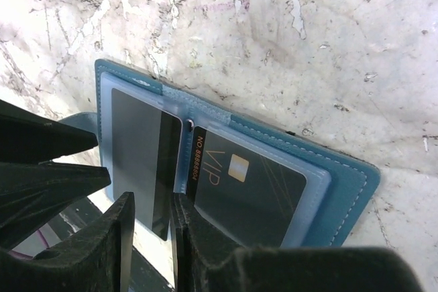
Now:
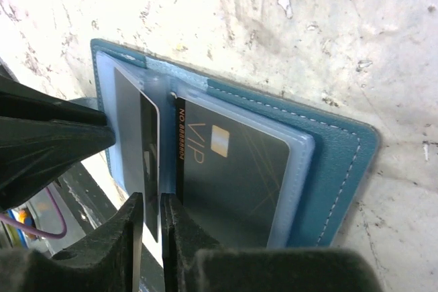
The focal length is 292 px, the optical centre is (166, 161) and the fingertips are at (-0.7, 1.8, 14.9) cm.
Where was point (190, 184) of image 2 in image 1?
[203, 201]
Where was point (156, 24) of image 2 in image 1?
[168, 44]
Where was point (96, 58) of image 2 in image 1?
[101, 77]
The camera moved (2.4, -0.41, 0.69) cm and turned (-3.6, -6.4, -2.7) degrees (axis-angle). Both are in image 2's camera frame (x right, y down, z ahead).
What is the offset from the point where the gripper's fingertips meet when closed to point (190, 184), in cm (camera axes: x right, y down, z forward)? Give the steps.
In image 1: (203, 201)
Lens distortion: small
Without the rotation = (203, 201) rotated by (3.6, 6.4, 2.7) degrees = (235, 186)
Disparity in x = 235 - 190 = 45 px
Pixels from centre = 235 - 166 = 69 px
Depth = (focal length * move right - pixels from centre * move ahead) / disparity = (292 * 2.4 - 69 * 0.69) / 45 = (700.8 - 47.61) / 45 = 653.19 / 45 = 14.5 cm
Right of the camera = (x - centre x) * depth / focal length = (190 - 166) * 14.5 / 292 = 1.2 cm
Down from the camera = (y - centre y) * depth / focal length = (184 - 161) * 14.5 / 292 = 1.1 cm
Offset = (right, down, depth) - fingertips = (1.2, 1.1, 14.5) - (-0.7, 1.8, 14.9) = (1.9, -0.7, -0.4) cm
Between the fingers? yes
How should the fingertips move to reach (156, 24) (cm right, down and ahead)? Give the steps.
In image 1: (168, 44)
Lens distortion: small
Without the rotation = (168, 44) rotated by (3.6, 6.4, 2.7) degrees = (207, 22)
Disparity in x = 207 - 156 = 51 px
Pixels from centre = 207 - 166 = 41 px
Depth = (focal length * move right - pixels from centre * move ahead) / disparity = (292 * 2.4 - 41 * 0.69) / 51 = (700.8 - 28.29) / 51 = 672.51 / 51 = 13.2 cm
Right of the camera = (x - centre x) * depth / focal length = (156 - 166) * 13.2 / 292 = -0.5 cm
Down from the camera = (y - centre y) * depth / focal length = (24 - 161) * 13.2 / 292 = -6.2 cm
Offset = (right, down, depth) - fingertips = (-0.5, -6.2, 13.2) - (-0.7, 1.8, 14.9) = (0.2, -8.0, -1.7) cm
Between the fingers? no
